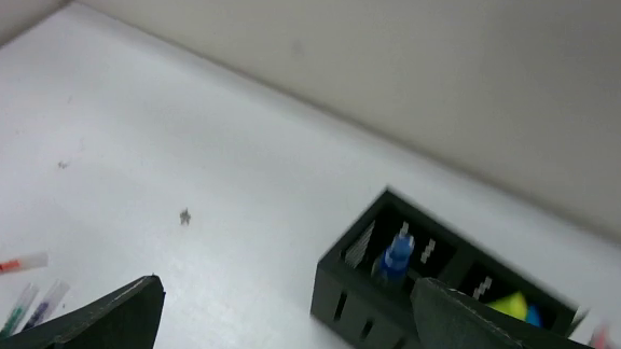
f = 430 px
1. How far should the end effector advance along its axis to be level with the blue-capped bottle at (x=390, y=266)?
Approx. 13 centimeters.
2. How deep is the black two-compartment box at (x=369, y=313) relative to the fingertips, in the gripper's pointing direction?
The black two-compartment box at (x=369, y=313): 10 centimeters.
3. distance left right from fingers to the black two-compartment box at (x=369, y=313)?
From here, 7 centimeters to the right.
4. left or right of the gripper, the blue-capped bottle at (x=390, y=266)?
From what I can see, right.
